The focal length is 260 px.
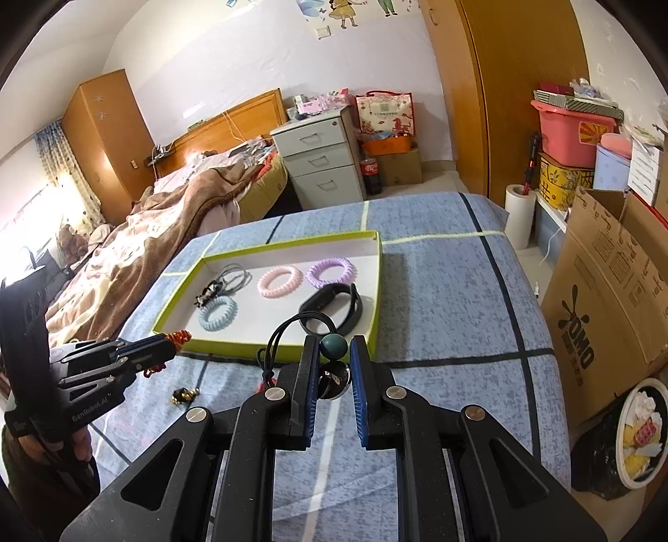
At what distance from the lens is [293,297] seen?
28.8 centimetres

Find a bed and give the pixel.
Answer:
(167,225)

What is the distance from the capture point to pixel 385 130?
1347 mm

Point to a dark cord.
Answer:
(334, 346)

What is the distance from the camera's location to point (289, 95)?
1423 millimetres

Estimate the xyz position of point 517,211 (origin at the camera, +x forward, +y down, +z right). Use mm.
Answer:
(774, -266, 713)

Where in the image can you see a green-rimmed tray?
(374, 291)

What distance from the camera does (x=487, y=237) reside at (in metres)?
0.27

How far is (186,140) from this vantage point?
167.3cm

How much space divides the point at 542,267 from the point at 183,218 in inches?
53.29

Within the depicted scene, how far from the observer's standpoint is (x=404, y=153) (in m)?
1.38

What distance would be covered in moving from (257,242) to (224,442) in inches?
14.93

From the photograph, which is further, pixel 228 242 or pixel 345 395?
pixel 228 242

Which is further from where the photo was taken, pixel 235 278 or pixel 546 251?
pixel 546 251

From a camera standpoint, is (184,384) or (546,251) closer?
(184,384)

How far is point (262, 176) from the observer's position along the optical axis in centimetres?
120.8

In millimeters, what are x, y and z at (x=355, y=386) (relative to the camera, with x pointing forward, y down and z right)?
(89, 39, 8)

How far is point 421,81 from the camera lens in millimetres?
1188

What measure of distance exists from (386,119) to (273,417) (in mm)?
1623
